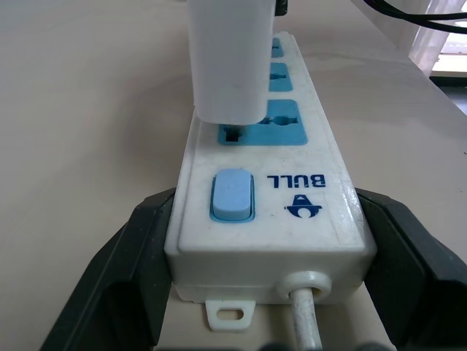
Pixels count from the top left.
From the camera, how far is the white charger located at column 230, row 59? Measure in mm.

67 mm

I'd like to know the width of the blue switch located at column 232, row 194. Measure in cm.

1.3 cm

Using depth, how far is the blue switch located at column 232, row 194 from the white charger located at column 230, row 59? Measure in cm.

3.6 cm

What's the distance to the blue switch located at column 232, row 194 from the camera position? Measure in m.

0.082 m

